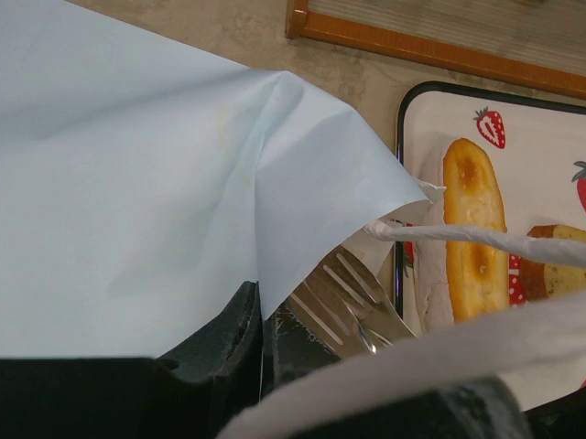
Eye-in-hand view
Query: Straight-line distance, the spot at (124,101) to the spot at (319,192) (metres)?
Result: 0.191 m
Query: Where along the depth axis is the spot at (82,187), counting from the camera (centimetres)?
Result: 25.8 cm
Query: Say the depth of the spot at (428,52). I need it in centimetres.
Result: 36.8 cm
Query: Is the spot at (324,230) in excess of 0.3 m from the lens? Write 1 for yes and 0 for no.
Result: 0
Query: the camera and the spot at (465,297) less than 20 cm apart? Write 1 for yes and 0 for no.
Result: 0
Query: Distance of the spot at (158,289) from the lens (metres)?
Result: 0.250 m
